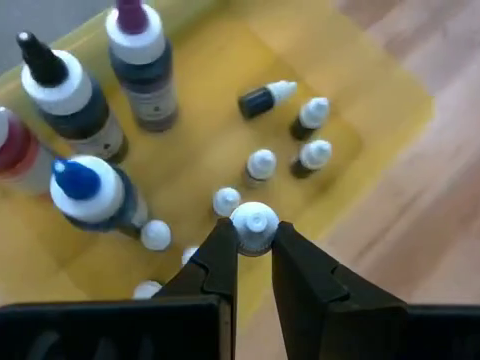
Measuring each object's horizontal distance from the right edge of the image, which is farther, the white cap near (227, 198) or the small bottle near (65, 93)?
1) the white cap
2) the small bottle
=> 2)
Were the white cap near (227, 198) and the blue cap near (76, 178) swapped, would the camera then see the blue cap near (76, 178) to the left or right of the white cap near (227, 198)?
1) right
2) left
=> 1)
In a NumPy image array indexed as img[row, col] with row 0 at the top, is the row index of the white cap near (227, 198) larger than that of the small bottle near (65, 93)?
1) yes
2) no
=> 1)
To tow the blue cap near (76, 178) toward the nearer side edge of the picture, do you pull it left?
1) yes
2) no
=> 1)
